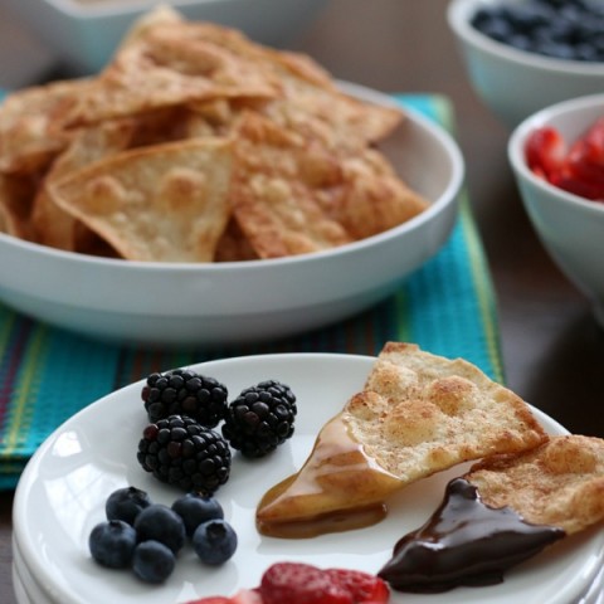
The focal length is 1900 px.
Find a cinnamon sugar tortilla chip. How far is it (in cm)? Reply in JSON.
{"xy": [400, 436], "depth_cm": 51.9}
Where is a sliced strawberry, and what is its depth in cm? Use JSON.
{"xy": [545, 151], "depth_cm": 69.5}
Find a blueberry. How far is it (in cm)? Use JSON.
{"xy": [112, 544], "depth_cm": 48.5}
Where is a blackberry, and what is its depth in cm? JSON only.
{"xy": [185, 454], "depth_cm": 51.6}
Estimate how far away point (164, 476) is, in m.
0.518
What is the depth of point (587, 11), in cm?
87.8
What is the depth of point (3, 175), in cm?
69.6
